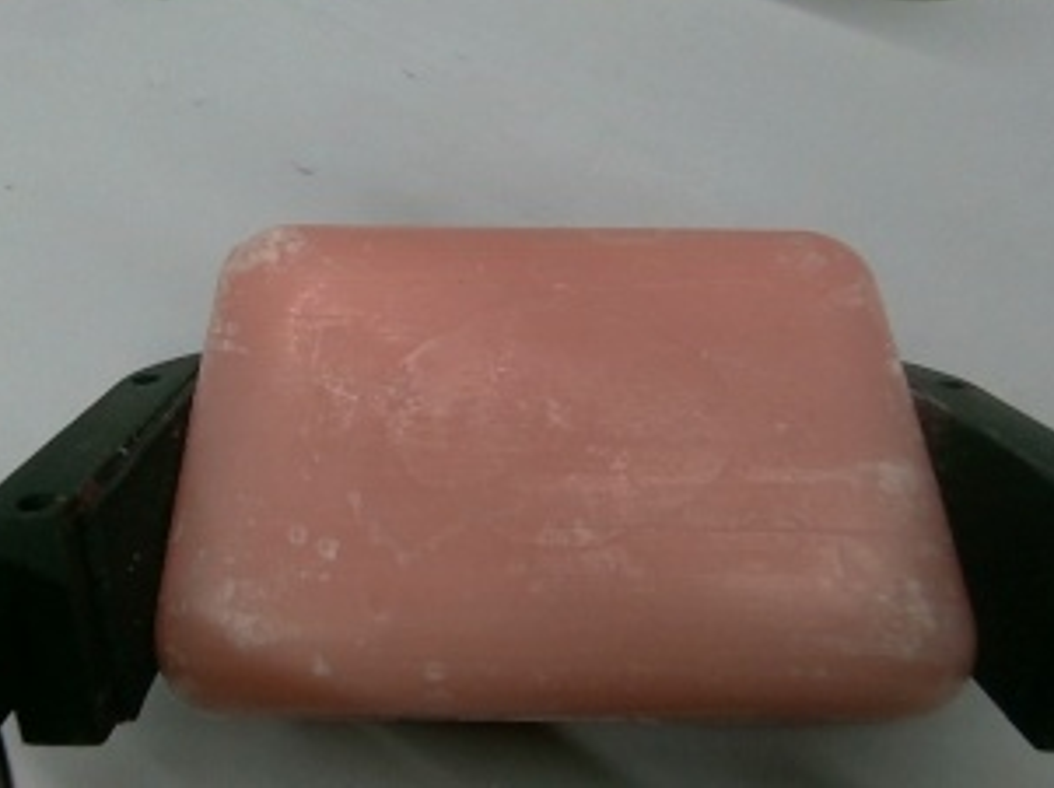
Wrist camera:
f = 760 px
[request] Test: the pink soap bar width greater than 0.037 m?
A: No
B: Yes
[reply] B
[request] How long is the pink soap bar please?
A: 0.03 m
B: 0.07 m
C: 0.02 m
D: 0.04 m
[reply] B
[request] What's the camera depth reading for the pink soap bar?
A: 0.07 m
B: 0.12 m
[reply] A
